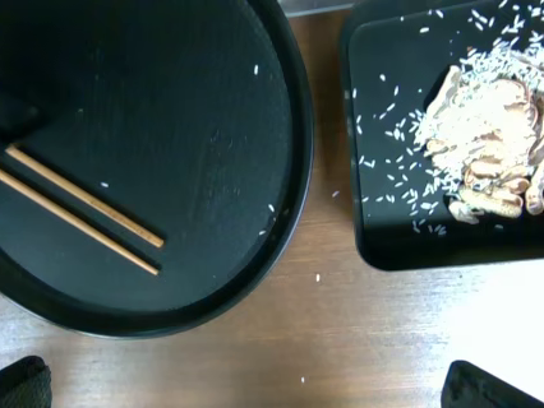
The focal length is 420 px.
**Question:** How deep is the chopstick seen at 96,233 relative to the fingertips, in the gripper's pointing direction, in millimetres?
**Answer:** 272 millimetres.

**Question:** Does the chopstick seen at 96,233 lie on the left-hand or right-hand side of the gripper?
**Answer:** Left.

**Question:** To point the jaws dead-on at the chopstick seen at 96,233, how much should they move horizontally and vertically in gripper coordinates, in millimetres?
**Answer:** Left 138 millimetres, then down 91 millimetres.

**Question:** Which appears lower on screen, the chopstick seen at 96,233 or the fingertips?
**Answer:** The fingertips.

